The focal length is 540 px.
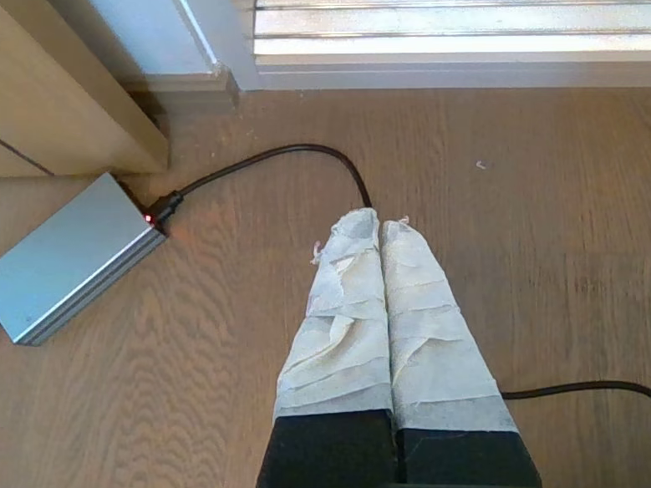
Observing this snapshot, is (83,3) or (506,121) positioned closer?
(83,3)

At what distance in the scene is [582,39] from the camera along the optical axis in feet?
2.22

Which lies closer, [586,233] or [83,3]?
[83,3]

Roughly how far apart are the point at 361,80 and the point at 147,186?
0.33m

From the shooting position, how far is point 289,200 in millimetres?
729

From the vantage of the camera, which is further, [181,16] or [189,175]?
[189,175]

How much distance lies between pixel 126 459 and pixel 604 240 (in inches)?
25.69

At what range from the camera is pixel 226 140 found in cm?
75.8

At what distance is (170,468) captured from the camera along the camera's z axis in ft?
2.15

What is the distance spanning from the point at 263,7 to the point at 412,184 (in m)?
0.30

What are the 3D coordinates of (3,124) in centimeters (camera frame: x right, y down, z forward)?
(-34.9, -13.0, 58.8)

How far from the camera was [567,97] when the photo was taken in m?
0.74

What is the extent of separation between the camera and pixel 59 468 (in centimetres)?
66.4

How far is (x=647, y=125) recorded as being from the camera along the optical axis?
71.8cm

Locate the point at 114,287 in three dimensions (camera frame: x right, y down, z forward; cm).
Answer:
(-28.0, 5.7, 71.6)

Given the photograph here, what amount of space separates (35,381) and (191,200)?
307 millimetres

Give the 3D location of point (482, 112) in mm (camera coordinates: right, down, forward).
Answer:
(210, -177, 740)

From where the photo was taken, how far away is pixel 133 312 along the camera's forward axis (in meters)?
0.71

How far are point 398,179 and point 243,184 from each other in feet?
0.68

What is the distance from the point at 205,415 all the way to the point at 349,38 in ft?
1.66

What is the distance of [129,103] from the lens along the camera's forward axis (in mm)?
615
